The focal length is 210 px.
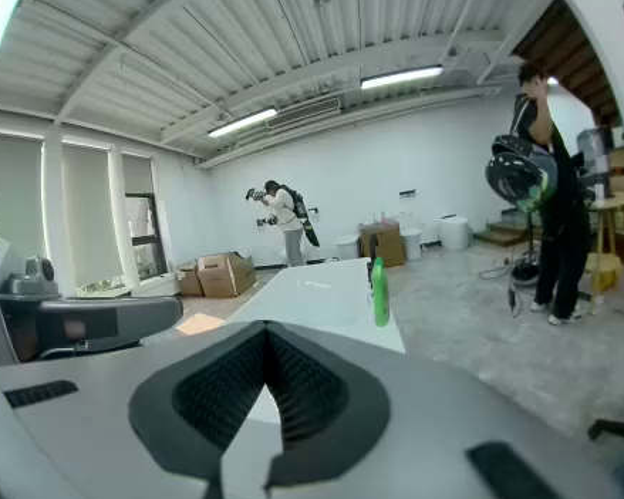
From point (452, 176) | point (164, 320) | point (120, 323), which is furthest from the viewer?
point (452, 176)

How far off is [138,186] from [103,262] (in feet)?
4.391

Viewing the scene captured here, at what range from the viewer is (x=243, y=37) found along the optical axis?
4.618 feet

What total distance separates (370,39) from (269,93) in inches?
54.40

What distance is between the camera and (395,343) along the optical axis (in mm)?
642

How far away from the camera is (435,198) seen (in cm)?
350.4

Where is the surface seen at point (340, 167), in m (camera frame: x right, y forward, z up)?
(0.543, 3.705, 1.455)

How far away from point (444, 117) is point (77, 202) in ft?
18.919

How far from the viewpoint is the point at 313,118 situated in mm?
3139

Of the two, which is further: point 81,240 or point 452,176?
point 452,176

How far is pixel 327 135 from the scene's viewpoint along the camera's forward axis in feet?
11.904

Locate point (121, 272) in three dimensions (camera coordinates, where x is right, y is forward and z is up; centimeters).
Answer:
(-255.9, 224.6, -40.4)

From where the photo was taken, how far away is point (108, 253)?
2.069 metres

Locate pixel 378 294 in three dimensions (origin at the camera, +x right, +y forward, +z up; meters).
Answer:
(0.219, 0.713, -0.149)

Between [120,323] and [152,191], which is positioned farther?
[152,191]

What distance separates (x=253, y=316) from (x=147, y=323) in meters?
1.068

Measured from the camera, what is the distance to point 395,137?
343.4 cm

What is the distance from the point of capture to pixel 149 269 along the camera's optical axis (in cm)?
286.5

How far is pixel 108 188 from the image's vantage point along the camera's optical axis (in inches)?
80.73

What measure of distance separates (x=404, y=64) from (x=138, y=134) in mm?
3994

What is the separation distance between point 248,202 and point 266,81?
240.6 centimetres

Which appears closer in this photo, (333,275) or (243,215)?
(333,275)

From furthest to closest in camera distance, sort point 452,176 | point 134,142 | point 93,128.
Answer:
point 452,176
point 134,142
point 93,128
